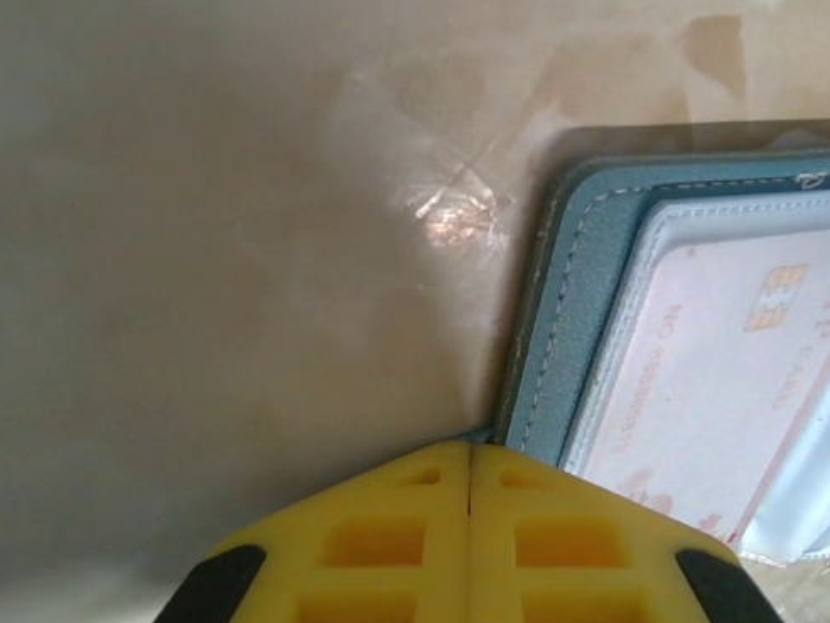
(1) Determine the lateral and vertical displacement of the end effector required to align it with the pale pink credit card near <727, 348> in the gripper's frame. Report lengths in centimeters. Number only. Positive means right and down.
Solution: [3.9, -1.3]
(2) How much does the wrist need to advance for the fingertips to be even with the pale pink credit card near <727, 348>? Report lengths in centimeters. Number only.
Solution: 1.3
